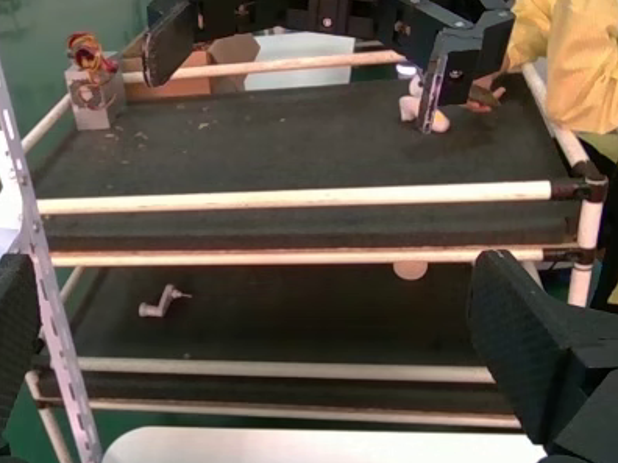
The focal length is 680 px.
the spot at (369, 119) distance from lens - 1.61 m.
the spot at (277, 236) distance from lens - 1.21 m.
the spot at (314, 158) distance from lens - 1.43 m.
